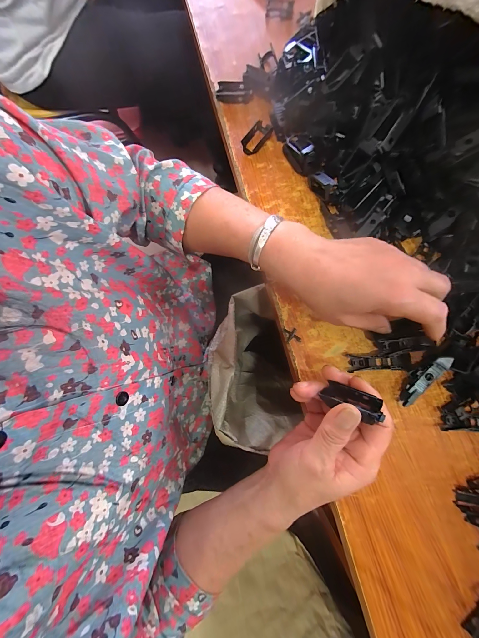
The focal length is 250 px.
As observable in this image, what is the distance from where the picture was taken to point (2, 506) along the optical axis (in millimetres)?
145

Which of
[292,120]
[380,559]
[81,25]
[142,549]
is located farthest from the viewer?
[81,25]

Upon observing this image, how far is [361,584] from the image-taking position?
0.245 meters

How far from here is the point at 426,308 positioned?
0.199 meters

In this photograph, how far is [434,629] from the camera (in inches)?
9.39

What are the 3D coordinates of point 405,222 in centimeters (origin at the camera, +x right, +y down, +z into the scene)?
(19.3, -11.2, 28.8)

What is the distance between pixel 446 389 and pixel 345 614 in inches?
25.88

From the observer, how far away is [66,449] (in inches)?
7.04

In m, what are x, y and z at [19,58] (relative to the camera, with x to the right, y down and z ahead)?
(-0.409, -0.486, 0.463)

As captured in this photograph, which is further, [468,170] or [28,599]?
[468,170]

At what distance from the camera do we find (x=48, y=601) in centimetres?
15.3

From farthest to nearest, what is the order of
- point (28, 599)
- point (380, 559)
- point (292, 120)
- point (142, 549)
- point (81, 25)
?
1. point (81, 25)
2. point (292, 120)
3. point (380, 559)
4. point (142, 549)
5. point (28, 599)

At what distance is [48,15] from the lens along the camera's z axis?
17.18 inches

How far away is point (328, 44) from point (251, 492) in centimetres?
49.9

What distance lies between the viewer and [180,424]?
33.8cm

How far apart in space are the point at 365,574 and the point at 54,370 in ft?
1.127

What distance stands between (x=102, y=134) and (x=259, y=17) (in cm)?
34.8

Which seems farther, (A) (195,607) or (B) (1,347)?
(A) (195,607)

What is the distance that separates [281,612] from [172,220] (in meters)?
0.800

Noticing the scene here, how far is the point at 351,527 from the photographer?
25.2 centimetres

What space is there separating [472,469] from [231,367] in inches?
11.48

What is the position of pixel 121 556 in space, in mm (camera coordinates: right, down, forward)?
(-102, 205, 215)

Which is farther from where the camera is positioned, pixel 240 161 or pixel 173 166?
pixel 240 161
